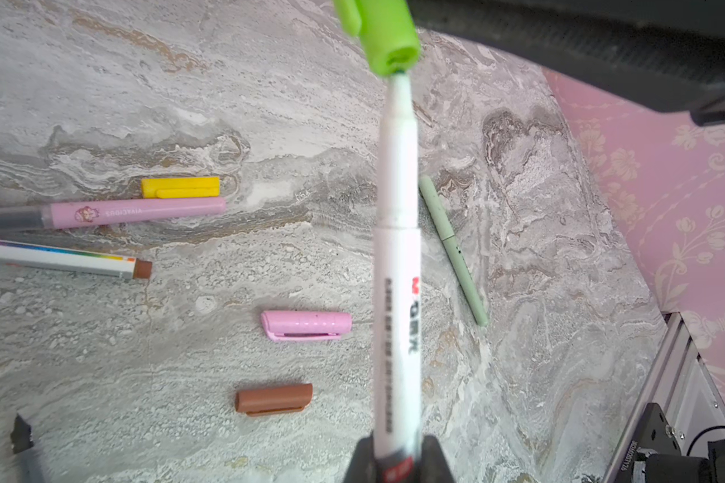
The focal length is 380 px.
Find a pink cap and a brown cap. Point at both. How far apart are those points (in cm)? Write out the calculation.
Pink cap: at (287, 324), depth ≈ 23.1 cm
Brown cap: at (283, 399), depth ≈ 21.7 cm
Difference in the image plane ≈ 3.7 cm
Depth difference = 23.1 − 21.7 = 1.4 cm
Straight-line distance = √(difference in the image plane² + depth difference²) = √(3.7² + 1.4²) = 4.0 cm
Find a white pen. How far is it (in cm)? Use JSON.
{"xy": [395, 352], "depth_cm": 7.8}
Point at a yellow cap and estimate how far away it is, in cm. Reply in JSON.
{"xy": [161, 187], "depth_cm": 21.4}
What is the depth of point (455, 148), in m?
0.400
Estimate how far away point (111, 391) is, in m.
0.182
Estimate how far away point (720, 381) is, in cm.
61.4
